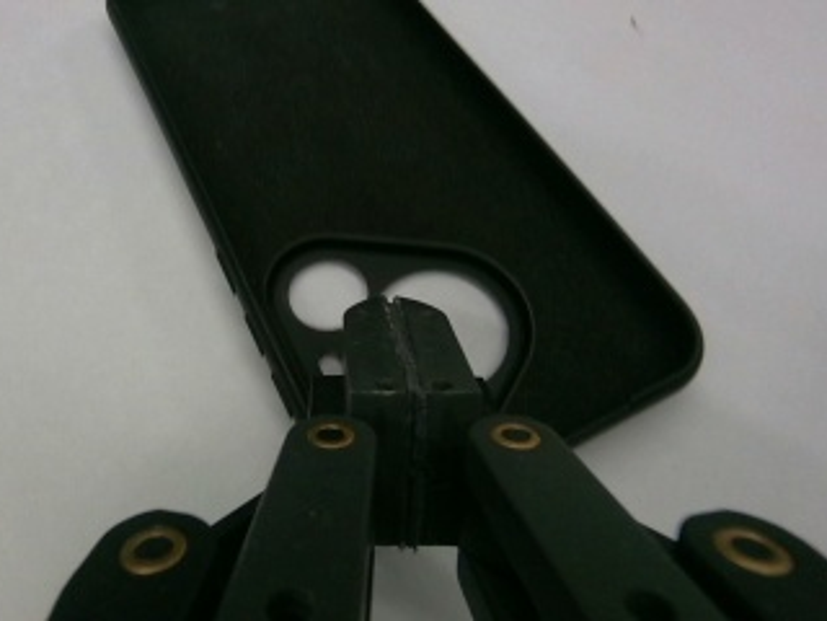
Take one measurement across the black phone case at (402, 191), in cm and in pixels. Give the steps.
Actual size ≈ 8.3 cm
Edge pixels: (225, 275), (531, 131)
Size in pixels = √((531 − 225)² + (275 − 131)²) = 338 px
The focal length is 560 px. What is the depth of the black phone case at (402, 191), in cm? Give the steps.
Distance from the camera = focal length × actual size / size in pixels = 560 × 8.3 / 338 = 13.8 cm
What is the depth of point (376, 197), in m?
0.135
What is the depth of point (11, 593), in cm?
9.8
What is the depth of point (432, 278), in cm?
12.6
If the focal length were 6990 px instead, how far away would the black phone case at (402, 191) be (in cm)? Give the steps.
Distance from the camera = focal length × actual size / size in pixels = 6990 × 8.3 / 338 = 171.6 cm
